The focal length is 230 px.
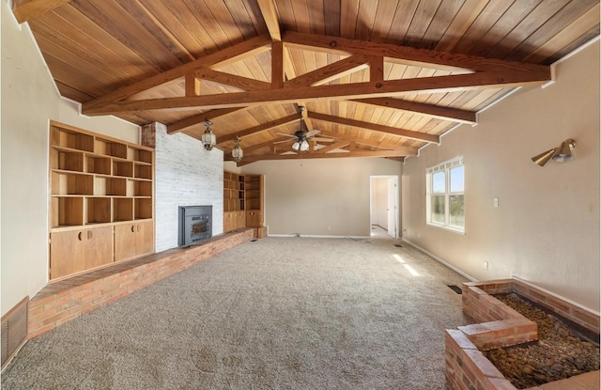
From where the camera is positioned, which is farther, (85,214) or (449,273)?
(449,273)

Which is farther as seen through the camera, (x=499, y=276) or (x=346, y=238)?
(x=346, y=238)

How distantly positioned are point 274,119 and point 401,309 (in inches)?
183

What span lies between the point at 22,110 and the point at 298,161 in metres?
6.54

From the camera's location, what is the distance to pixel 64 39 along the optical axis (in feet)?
7.34

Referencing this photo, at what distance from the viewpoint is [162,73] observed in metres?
2.99

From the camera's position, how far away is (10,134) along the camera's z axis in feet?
6.34

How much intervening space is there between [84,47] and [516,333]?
4911mm

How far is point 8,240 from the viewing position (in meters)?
1.93

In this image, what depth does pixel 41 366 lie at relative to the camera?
5.89 ft

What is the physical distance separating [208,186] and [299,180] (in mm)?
3236

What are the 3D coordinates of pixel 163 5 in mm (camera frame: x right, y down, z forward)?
(-1252, -1739, 2062)

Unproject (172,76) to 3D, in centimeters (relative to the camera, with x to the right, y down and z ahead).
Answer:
(-168, -155, 295)

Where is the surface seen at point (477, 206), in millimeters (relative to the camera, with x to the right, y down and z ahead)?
(2766, 176, 3516)

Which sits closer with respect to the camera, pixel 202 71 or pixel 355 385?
pixel 355 385

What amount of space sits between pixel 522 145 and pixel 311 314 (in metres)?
3.18

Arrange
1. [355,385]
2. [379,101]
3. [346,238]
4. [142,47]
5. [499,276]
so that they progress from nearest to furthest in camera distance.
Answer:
[355,385], [142,47], [499,276], [379,101], [346,238]

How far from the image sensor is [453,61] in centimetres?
235

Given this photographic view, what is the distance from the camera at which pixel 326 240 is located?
733 cm

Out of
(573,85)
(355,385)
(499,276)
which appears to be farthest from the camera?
(499,276)

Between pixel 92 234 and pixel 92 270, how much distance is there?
0.50m

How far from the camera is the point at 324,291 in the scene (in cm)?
325

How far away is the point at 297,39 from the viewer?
2582 millimetres
